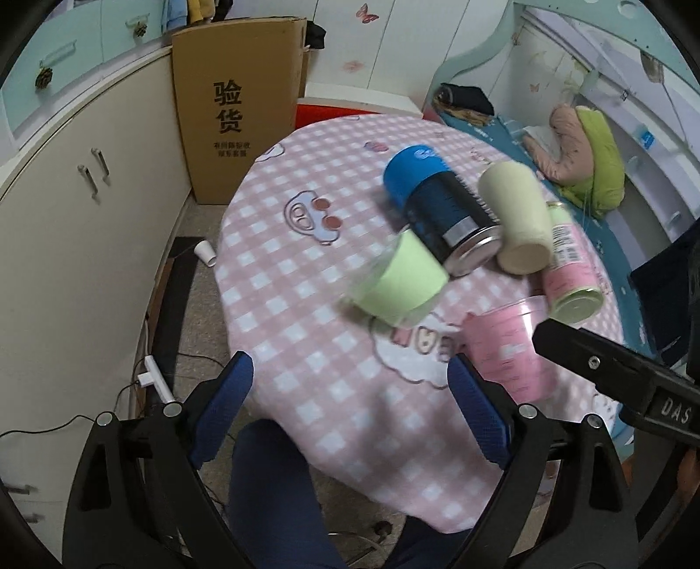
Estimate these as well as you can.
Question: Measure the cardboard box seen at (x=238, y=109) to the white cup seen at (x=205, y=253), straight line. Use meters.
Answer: Close to 0.568 meters.

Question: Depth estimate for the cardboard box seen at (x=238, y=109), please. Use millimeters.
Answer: Estimated at 752 millimeters.

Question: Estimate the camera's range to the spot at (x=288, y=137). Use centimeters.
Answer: About 30.2 centimeters from the camera.

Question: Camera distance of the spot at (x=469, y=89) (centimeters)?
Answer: Depth: 114.8 centimeters.

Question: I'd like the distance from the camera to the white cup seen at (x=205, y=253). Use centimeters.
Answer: Around 95.7 centimeters.

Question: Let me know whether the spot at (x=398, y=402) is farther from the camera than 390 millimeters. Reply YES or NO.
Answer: NO

